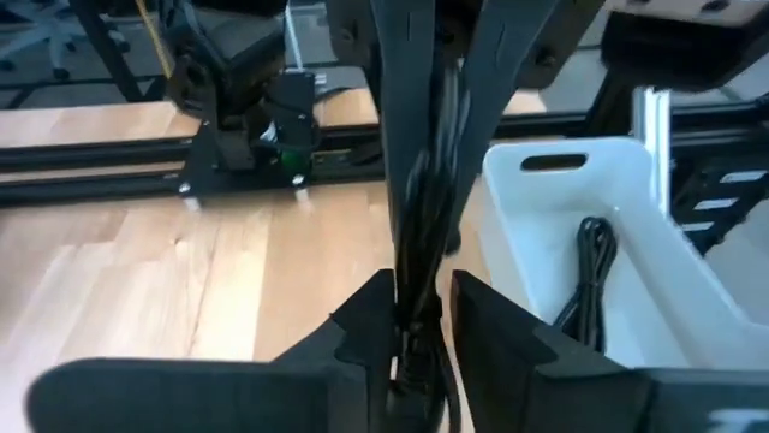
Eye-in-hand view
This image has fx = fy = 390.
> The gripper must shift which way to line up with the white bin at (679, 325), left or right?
right
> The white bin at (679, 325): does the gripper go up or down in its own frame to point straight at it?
down
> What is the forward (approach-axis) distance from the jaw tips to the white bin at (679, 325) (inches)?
5.6
